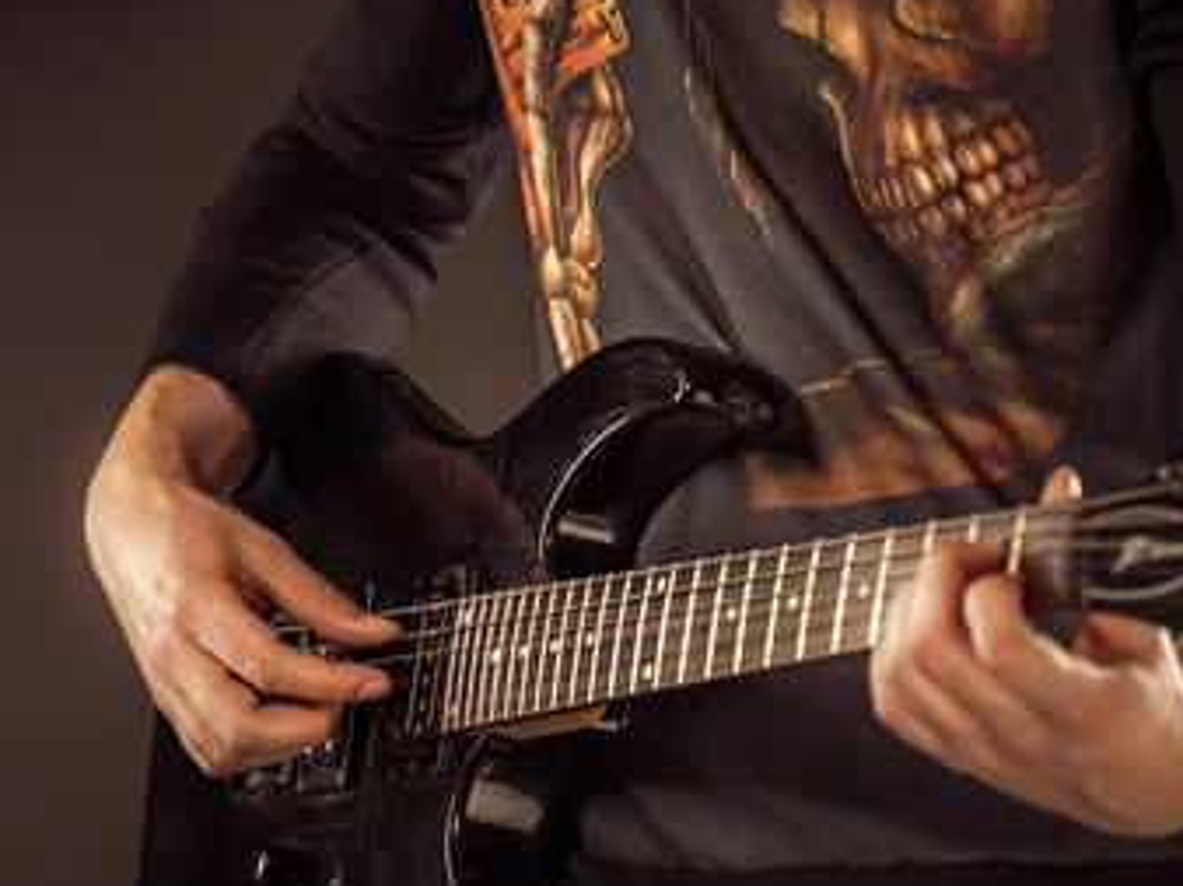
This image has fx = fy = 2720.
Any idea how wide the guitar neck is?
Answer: ~0.05 m
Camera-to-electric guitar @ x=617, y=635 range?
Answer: ~1.31 m
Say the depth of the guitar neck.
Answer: ~1.27 m
